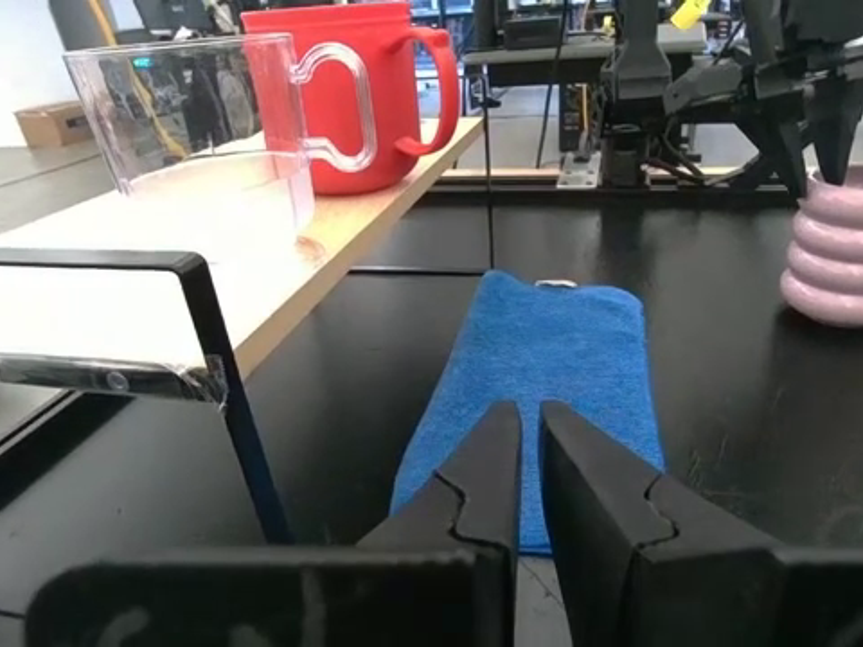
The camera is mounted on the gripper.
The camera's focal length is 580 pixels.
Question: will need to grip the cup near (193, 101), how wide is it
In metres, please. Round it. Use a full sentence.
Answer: The real-world width of the cup near (193, 101) is close to 0.09 m.

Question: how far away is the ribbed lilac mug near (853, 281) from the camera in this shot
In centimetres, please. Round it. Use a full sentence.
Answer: From the viewpoint of this photo, the ribbed lilac mug near (853, 281) is 41 cm away.

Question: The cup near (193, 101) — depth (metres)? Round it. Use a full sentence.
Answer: Looking through the camera, the cup near (193, 101) is about 0.18 m away.

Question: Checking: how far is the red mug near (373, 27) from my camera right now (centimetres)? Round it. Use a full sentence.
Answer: The estimated depth of the red mug near (373, 27) from the camera is 28 cm.

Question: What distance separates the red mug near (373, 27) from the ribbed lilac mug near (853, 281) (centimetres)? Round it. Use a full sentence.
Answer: The distance from the red mug near (373, 27) to the ribbed lilac mug near (853, 281) is 36 cm.

